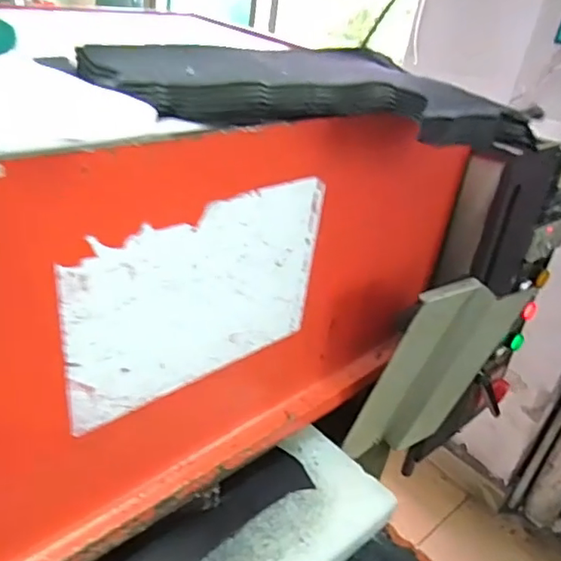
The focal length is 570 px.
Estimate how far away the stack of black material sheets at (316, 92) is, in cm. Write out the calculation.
Opposite edges: (53, 66), (518, 110)
Real size ~ 40.1 cm
Size in the image = sqrt((518 - 53)**2 + (110 - 66)**2) = 467 px
Depth = focal length * real size / size in the image = 570 * 40.1 / 467 = 48.9 cm
